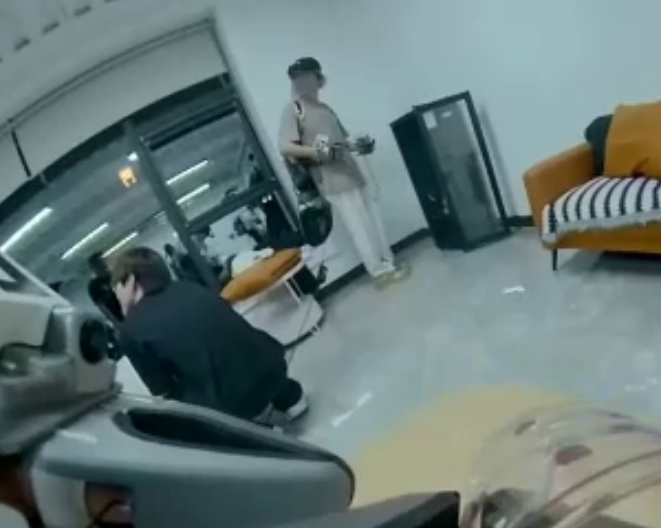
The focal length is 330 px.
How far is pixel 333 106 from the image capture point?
2.565 metres

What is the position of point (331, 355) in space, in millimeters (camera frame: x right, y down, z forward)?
(-9, 468, 1757)

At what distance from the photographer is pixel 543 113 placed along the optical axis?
1.459 meters

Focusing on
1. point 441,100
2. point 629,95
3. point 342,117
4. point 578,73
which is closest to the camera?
point 629,95

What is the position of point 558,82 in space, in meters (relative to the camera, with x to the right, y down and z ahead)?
(0.983, -0.941, 1.304)

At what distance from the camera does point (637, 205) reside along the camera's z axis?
0.768m

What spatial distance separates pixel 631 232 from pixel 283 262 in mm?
1705

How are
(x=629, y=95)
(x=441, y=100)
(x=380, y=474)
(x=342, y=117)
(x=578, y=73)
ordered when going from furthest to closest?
(x=342, y=117) → (x=441, y=100) → (x=578, y=73) → (x=629, y=95) → (x=380, y=474)

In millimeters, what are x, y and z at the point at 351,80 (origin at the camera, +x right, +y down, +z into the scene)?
(80, -1397, 2558)

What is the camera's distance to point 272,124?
2.513 m

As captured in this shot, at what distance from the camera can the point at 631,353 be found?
0.642 m

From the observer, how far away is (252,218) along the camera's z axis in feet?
9.428

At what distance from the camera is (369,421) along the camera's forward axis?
1097mm

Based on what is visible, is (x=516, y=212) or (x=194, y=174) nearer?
(x=516, y=212)

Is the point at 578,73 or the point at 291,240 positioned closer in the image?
the point at 578,73

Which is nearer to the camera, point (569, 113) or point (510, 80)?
point (569, 113)

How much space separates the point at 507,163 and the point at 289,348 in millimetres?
1770

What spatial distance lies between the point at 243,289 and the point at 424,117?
4.433 ft

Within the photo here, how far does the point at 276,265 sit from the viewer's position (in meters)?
1.967

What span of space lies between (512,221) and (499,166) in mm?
372

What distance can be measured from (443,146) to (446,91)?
42.1 cm

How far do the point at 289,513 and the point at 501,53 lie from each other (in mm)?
2047

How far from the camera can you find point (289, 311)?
86.21 inches
